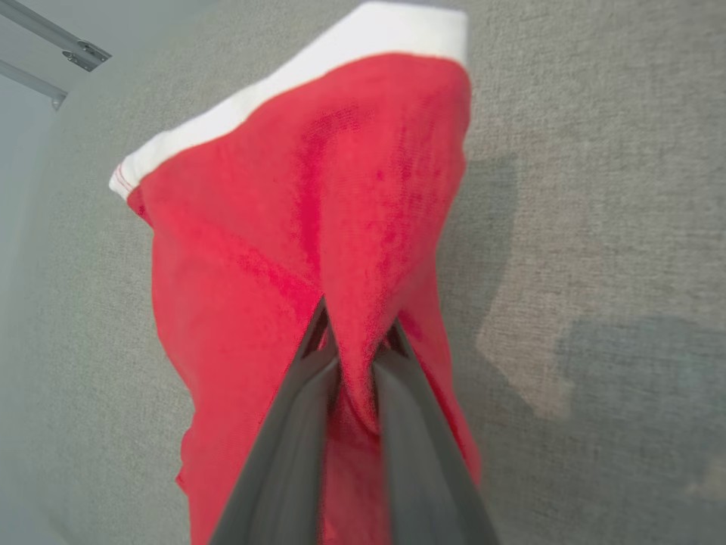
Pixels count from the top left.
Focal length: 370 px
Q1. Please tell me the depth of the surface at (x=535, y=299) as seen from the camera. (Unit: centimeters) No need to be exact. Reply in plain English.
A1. The surface at (x=535, y=299) appears at a camera distance of 13 centimeters.

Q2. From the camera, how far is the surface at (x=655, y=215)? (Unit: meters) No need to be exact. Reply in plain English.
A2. The distance between the lens and the surface at (x=655, y=215) is 0.12 meters.

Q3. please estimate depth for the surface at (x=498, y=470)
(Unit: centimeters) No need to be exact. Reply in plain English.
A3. The surface at (x=498, y=470) appears at a camera distance of 13 centimeters.

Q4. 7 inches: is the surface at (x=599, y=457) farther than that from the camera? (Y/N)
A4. N

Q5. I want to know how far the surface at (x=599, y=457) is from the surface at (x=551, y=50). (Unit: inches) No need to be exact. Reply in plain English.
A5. The Euclidean distance from the surface at (x=599, y=457) to the surface at (x=551, y=50) measures 6 inches.

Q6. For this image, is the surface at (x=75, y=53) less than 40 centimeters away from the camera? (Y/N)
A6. N

